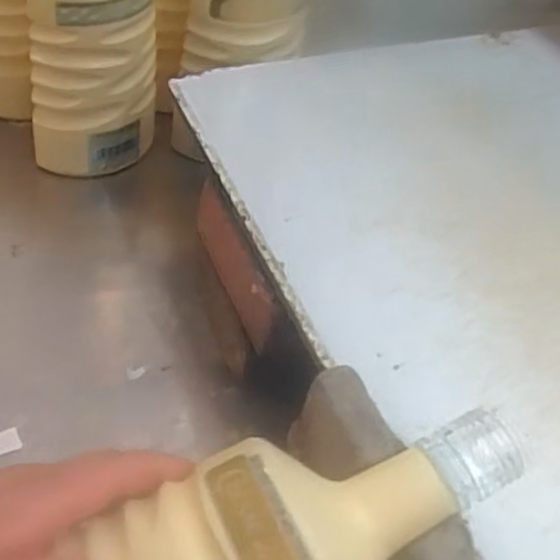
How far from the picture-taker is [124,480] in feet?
1.032

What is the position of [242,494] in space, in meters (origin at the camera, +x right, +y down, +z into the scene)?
(-0.016, 0.082, 0.296)

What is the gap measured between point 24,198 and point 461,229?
341 mm

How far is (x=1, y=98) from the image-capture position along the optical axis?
60.6 centimetres

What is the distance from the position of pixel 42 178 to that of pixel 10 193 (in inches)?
1.22

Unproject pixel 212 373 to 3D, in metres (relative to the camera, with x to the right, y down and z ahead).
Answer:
(-0.048, 0.063, 0.512)

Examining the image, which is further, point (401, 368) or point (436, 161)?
point (436, 161)

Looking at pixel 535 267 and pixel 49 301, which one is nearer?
pixel 535 267

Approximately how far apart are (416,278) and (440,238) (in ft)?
0.138

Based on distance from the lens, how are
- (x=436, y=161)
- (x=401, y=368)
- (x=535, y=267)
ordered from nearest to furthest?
(x=401, y=368) < (x=535, y=267) < (x=436, y=161)

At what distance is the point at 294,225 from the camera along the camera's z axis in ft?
1.470

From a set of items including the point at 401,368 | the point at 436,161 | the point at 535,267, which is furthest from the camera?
the point at 436,161

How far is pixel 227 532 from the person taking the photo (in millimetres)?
290

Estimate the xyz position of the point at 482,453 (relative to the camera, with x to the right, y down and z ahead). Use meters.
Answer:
(0.079, 0.068, 0.321)

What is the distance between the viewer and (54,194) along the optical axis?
0.595 meters

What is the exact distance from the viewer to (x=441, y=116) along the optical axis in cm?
55.0

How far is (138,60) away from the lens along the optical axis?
0.547 meters

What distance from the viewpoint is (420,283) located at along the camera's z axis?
1.429 feet

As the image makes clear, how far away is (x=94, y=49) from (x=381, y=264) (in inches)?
10.03

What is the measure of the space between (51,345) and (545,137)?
1.247 ft

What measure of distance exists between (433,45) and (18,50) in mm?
345

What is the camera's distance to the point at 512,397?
0.396 m
